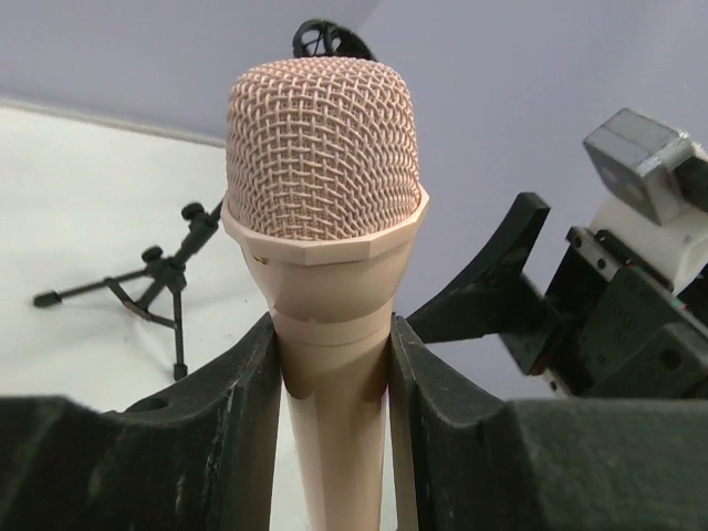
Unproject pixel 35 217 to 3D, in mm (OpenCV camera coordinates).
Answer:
(-354, -59, 472)

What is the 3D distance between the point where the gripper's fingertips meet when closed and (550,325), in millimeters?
154

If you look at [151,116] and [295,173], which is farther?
[151,116]

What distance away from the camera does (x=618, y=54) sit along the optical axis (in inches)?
25.45

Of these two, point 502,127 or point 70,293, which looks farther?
point 502,127

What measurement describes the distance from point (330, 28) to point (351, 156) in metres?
0.354

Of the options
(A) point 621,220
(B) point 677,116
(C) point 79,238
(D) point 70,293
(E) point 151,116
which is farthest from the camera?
(E) point 151,116

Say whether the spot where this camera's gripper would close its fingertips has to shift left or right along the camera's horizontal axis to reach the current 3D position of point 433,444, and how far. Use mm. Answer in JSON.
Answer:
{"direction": "right", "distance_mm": 18}

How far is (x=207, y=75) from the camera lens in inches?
28.24

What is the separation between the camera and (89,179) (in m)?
0.559

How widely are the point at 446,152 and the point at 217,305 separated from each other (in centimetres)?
48.4

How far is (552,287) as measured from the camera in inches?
10.19

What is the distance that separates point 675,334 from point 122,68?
0.713 metres

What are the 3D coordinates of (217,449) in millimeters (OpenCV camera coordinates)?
(-24, 30, 73)

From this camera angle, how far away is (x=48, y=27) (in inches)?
20.13

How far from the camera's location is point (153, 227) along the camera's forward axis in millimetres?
588

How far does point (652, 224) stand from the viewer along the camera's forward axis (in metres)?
0.200

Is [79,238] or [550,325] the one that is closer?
[550,325]

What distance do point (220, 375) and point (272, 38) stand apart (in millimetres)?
772

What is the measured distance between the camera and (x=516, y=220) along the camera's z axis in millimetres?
252

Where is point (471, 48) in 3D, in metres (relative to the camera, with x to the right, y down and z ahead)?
(0.199, -0.385, 0.743)

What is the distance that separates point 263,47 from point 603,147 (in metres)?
0.689

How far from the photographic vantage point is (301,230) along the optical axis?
0.296ft

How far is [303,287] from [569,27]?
772mm

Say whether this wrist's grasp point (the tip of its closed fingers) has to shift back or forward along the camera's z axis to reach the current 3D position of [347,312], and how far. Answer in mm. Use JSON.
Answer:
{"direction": "back", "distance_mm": 45}

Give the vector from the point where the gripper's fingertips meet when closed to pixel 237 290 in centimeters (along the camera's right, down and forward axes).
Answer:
(-16.8, 1.0, 48.3)

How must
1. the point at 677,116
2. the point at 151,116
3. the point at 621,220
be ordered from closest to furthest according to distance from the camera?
the point at 621,220, the point at 677,116, the point at 151,116
